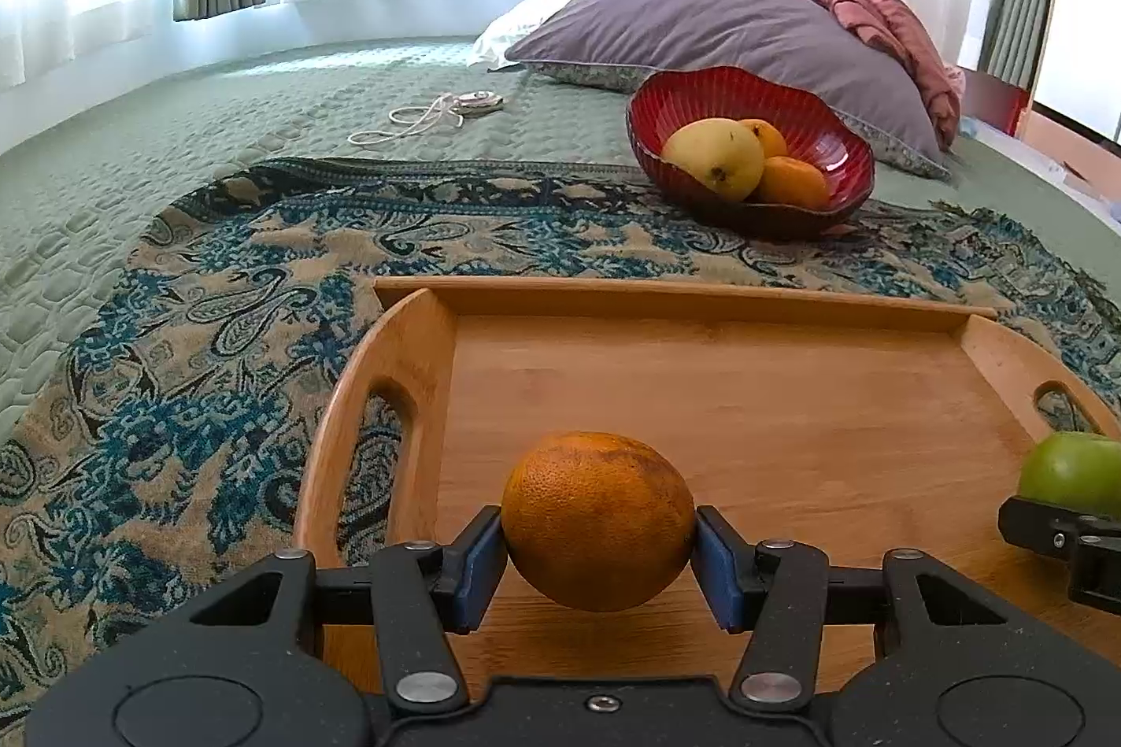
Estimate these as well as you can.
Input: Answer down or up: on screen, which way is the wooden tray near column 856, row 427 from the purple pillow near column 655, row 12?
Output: down
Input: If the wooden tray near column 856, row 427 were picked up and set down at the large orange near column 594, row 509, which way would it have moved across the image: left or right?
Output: left
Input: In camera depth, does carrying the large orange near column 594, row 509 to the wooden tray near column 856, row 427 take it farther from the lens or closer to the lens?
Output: farther
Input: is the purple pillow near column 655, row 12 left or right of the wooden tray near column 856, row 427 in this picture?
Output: left
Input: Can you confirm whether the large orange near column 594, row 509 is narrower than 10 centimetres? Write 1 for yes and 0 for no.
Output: 1
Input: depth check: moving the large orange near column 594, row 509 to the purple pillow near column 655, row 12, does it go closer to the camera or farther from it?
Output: farther
